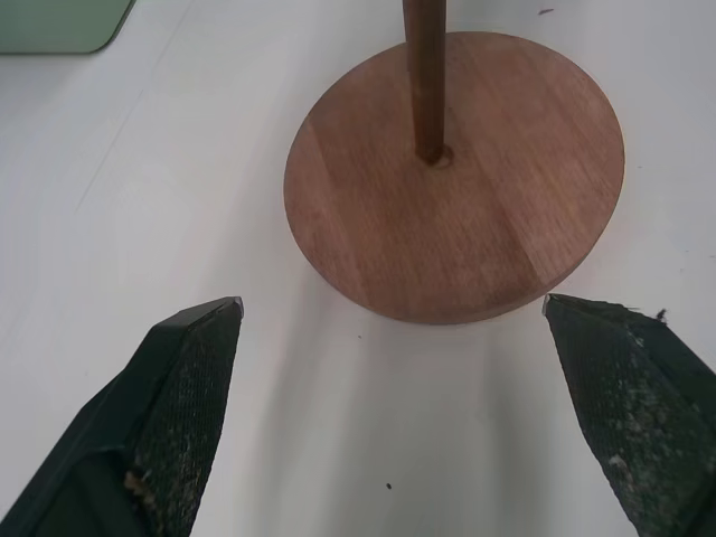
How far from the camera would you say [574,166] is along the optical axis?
170 mm

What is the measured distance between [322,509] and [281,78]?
0.21 metres

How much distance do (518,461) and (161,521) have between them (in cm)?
11.8

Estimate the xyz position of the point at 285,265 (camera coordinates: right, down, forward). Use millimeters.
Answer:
(-32, -2, 199)

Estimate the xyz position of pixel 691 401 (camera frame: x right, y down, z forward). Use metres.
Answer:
(0.046, 0.018, 0.060)

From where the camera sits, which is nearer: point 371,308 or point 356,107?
point 371,308

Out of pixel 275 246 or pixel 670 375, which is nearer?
pixel 670 375

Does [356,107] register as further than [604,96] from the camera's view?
Yes

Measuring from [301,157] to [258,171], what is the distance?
0.03m

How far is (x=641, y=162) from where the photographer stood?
173 millimetres

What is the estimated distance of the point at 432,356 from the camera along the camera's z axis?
0.17 metres

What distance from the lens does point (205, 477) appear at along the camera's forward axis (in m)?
0.08

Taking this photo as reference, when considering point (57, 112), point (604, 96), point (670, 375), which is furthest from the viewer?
point (57, 112)

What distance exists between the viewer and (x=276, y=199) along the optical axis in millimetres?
215

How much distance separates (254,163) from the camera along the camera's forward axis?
0.23 meters

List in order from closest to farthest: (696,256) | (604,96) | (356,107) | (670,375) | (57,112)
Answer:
(670,375)
(696,256)
(604,96)
(356,107)
(57,112)

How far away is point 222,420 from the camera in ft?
0.30

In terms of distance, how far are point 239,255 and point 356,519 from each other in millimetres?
122

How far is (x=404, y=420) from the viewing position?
0.16 metres

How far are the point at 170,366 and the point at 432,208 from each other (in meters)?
0.13

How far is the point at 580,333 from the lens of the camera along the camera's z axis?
8.8 centimetres

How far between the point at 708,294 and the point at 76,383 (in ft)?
0.87

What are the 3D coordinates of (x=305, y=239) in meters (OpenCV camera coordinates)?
(-0.022, -0.013, 0.190)
